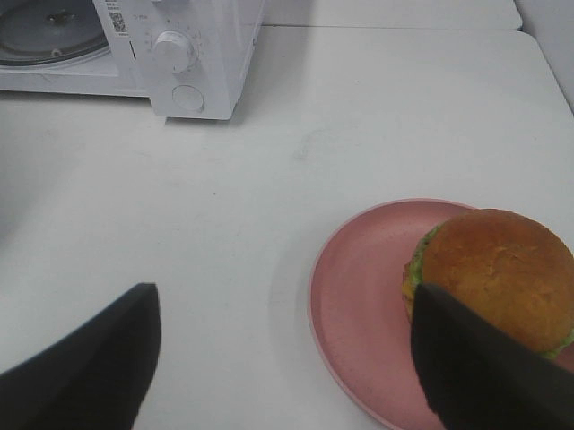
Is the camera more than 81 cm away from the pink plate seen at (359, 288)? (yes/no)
No.
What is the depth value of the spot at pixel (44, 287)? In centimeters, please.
About 39.9 cm.
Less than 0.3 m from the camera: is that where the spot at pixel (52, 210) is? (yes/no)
No.
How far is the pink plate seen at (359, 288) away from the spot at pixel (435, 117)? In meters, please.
About 0.259 m.
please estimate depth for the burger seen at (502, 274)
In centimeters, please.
About 27.3 cm.
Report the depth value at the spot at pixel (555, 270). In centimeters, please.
About 26.4 cm.
